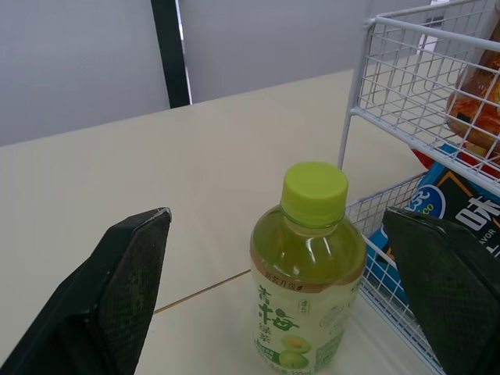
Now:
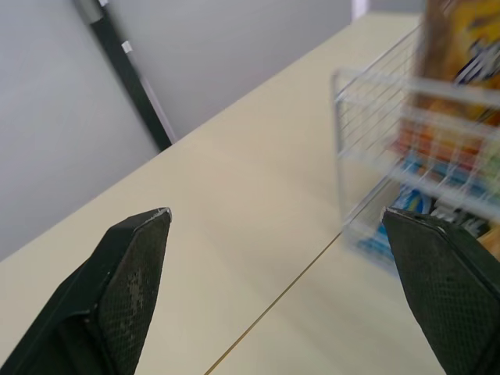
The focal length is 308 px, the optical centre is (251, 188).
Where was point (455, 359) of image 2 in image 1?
on the gripper
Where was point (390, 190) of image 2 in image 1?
[400, 200]
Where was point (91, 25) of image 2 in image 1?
out of view
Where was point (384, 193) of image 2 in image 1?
[392, 201]
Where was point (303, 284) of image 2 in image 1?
hidden
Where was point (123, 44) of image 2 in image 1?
out of view
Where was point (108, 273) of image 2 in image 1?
on the gripper
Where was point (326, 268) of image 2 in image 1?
hidden
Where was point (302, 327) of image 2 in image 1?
[241, 319]
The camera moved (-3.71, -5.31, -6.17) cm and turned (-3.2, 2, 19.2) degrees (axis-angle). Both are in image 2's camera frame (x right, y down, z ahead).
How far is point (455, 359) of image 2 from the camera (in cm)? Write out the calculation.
Match in image 1: it moves with the camera, so can't triangulate
Depth ≈ 6.8 cm
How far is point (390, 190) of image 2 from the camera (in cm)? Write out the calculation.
Match in image 1: (400, 200)
Lens distortion: small
With the camera's turn undone = (400, 200) rotated by (3.2, -2, -19.2) degrees = (381, 136)
Disparity in y = 136 - 190 = -54 px
Pixels from centre = 136 - 188 = -52 px
Depth = (focal length × move down - pixels from centre × move ahead) / disparity = (308 × (-5.31) - (-52) × (-6.17)) / (-54) = (-1635.48 - 320.84) / (-54) = -1956.32 / (-54) = 36.2 cm
